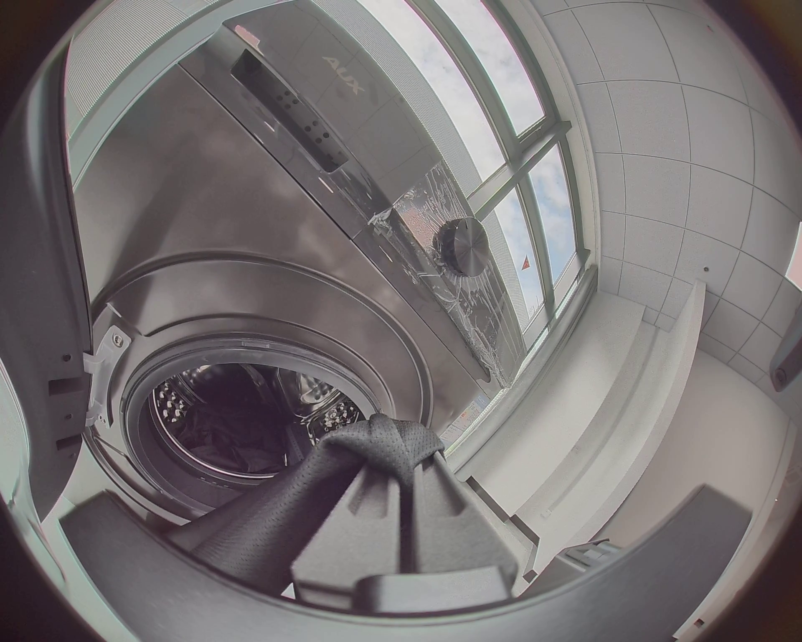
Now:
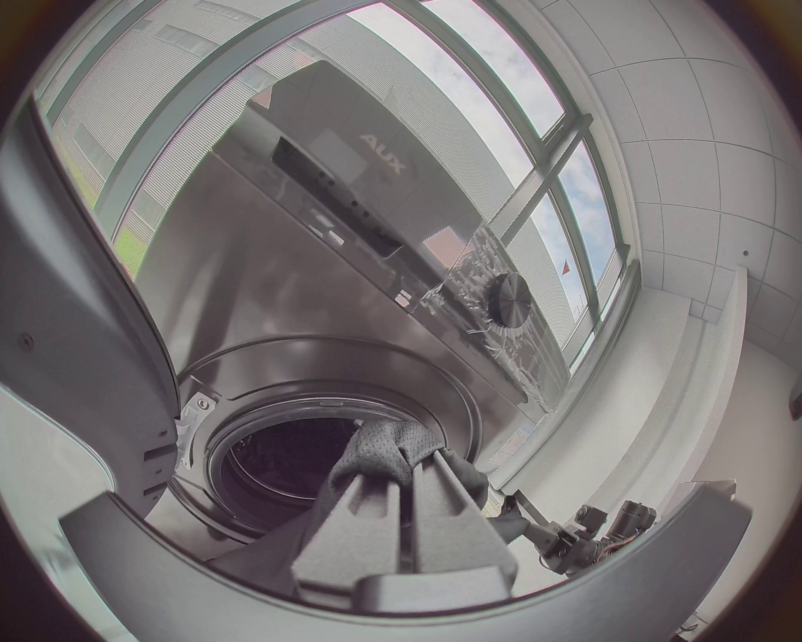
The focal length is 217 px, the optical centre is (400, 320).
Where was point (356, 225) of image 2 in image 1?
[306, 139]
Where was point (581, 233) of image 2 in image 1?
[544, 231]
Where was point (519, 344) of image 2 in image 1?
[474, 300]
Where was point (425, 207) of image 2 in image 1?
[382, 134]
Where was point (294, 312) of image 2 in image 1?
[225, 225]
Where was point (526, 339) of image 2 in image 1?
[483, 297]
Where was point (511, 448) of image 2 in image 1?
[465, 423]
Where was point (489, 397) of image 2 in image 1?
[442, 358]
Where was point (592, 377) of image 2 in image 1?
[544, 369]
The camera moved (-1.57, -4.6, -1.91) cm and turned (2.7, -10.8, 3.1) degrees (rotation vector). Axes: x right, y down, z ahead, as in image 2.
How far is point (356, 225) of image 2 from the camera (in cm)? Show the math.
In image 1: (306, 139)
Lens distortion: too large to triangulate
Depth by eye ≈ 15.0 cm
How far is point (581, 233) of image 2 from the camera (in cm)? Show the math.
In image 1: (544, 231)
Lens distortion: too large to triangulate
Depth by eye ≈ 130.7 cm
